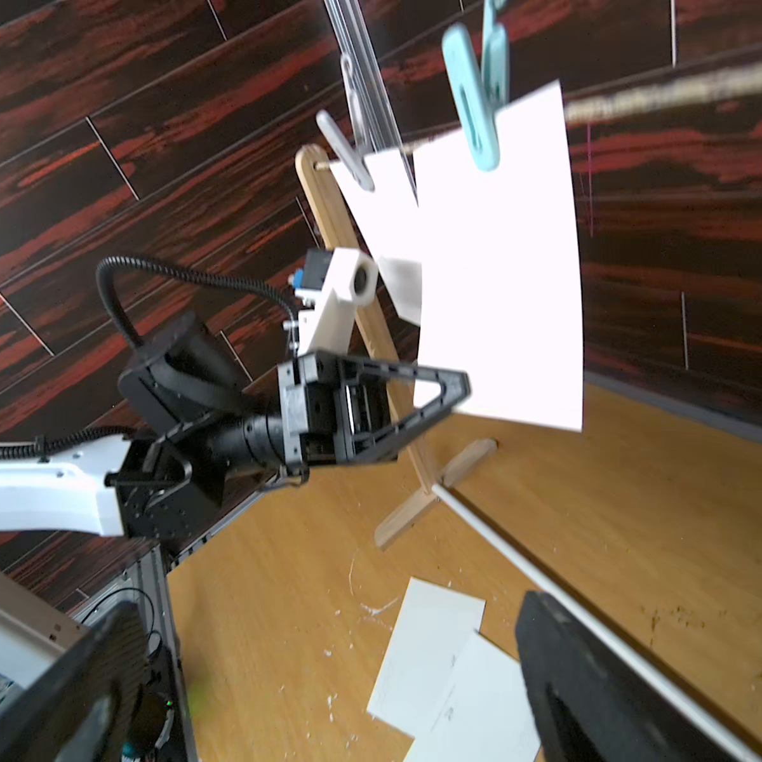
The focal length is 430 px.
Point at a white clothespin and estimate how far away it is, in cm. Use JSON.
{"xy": [347, 152], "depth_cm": 29.9}
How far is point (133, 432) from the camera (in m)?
0.354
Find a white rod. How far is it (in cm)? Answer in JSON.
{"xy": [482, 528], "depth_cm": 53.4}
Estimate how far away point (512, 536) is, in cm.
52.9
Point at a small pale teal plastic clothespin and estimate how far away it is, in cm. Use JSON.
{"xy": [478, 86], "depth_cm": 18.3}
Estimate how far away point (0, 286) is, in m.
0.610
